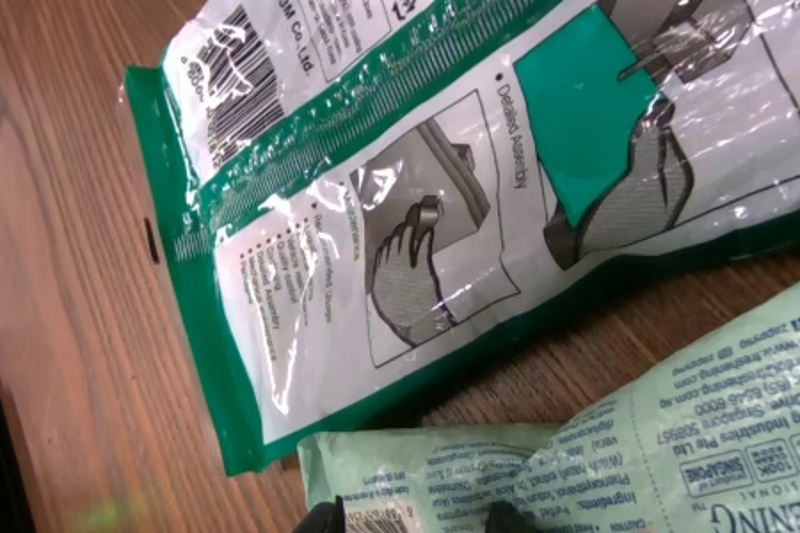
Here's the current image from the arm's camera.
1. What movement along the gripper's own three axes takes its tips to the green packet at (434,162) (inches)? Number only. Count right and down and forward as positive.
[+0.1, -2.0, +2.1]
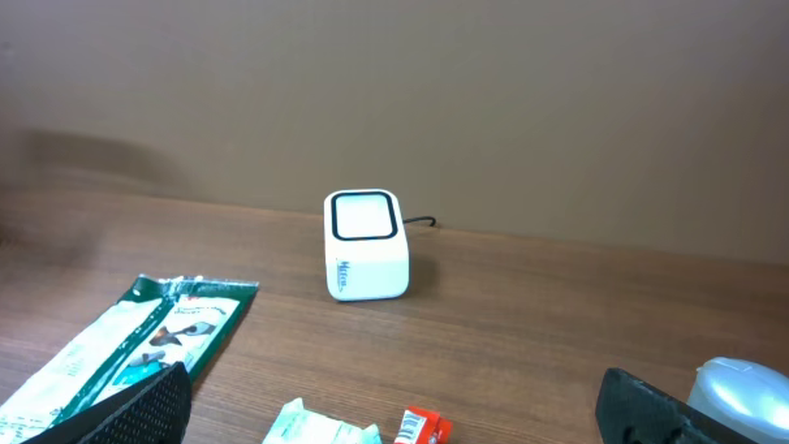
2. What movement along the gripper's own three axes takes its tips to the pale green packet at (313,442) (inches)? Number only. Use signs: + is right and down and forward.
[-2.0, +6.2, +4.5]
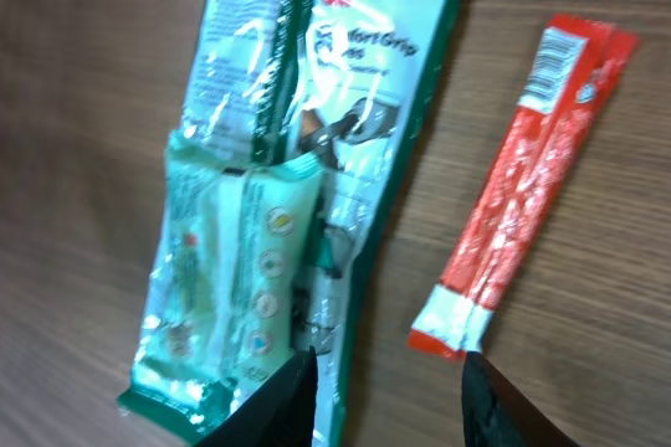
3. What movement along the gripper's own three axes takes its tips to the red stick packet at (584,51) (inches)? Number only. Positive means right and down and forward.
[+3.0, -2.6, +3.8]
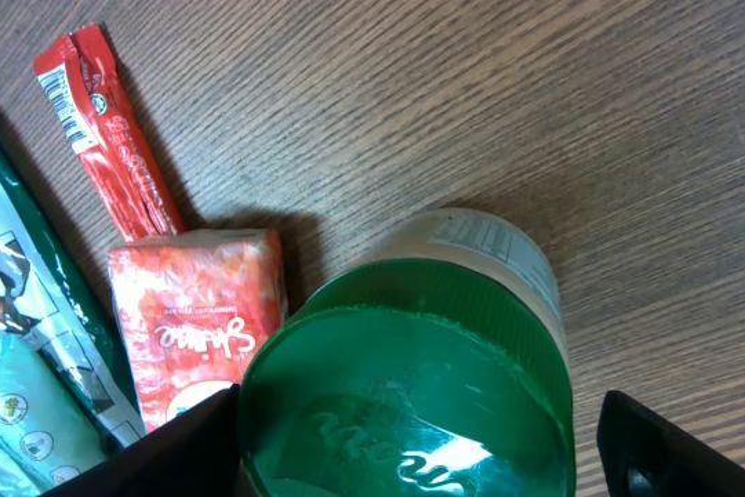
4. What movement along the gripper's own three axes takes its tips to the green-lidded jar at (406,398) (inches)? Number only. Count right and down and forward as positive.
[-0.1, -0.5, -0.4]
